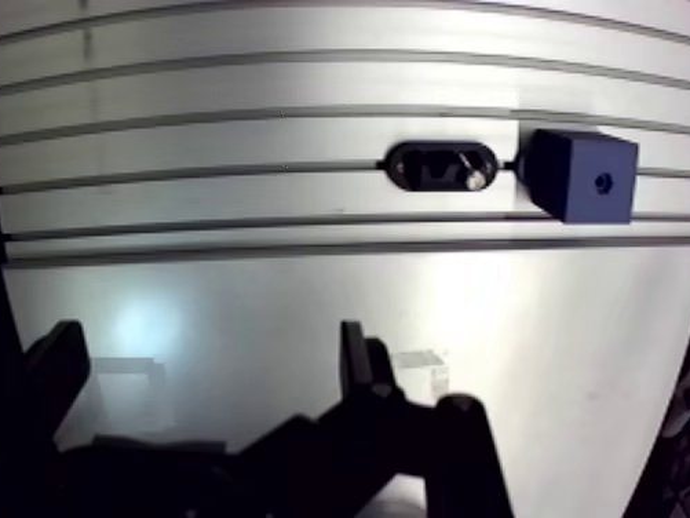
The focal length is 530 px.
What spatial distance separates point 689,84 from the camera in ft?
1.564

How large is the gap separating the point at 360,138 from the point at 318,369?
0.768 feet

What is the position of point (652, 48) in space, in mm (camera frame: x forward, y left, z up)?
(454, -325, 220)

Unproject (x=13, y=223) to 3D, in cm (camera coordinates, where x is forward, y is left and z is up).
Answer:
(45.6, 33.4, 3.8)

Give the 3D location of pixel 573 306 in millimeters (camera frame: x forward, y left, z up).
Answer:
(534, -249, -50)

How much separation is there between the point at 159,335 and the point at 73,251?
122 mm

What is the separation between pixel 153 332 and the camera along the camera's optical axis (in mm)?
500

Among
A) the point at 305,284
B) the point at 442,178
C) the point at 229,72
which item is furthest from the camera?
the point at 305,284

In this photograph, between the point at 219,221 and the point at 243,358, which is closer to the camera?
the point at 219,221

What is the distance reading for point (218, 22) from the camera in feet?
1.365

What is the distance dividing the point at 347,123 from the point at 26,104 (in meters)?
0.306

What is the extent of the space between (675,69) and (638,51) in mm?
56

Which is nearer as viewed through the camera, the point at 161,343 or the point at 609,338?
the point at 161,343

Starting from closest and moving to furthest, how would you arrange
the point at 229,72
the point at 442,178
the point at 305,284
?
the point at 229,72 → the point at 442,178 → the point at 305,284

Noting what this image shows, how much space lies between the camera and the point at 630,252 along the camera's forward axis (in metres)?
0.520

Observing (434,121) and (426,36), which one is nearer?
(426,36)

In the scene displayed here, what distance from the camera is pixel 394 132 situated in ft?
1.527

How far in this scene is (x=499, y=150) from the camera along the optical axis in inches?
18.90

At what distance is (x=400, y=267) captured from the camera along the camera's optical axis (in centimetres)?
49.9

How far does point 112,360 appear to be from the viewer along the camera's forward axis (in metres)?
0.505

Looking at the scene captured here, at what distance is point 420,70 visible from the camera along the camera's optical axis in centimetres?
44.8

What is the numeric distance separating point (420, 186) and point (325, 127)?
3.90 inches

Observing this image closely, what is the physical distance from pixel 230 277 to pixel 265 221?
6.2cm
